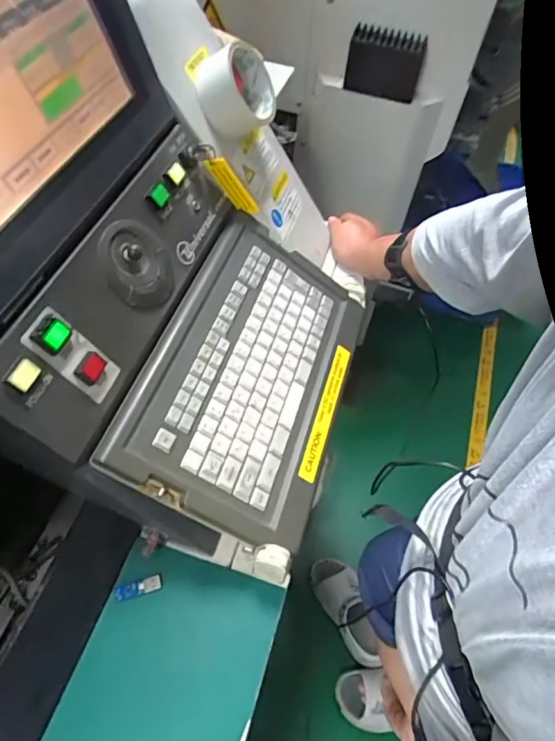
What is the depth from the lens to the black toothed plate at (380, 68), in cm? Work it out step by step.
Edges: (347, 55), (422, 70)
True size parallel to the image plane ≈ 12.8 cm
Size in the image = sqrt((422 - 347)^2 + (70 - 55)^2) = 76 px
Focal length ≈ 490 px
Distance = focal length * true size / size in the image = 490 * 12.8 / 76 = 82.5 cm
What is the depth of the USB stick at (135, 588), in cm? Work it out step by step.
Edges: (114, 596), (162, 581)
True size parallel to the image plane ≈ 4.8 cm
Size in the image = sqrt((162 - 114)^2 + (596 - 581)^2) = 50 px
Distance = focal length * true size / size in the image = 490 * 4.8 / 50 = 47.0 cm
